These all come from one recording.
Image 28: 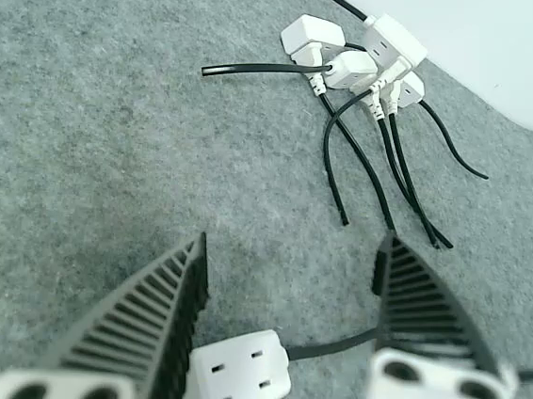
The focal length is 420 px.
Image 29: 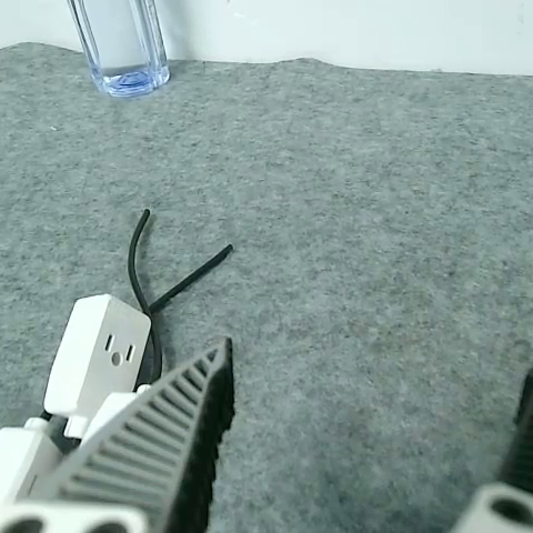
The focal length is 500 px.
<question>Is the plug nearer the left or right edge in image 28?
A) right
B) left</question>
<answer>A</answer>
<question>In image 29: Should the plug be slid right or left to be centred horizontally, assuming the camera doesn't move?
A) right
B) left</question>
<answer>A</answer>
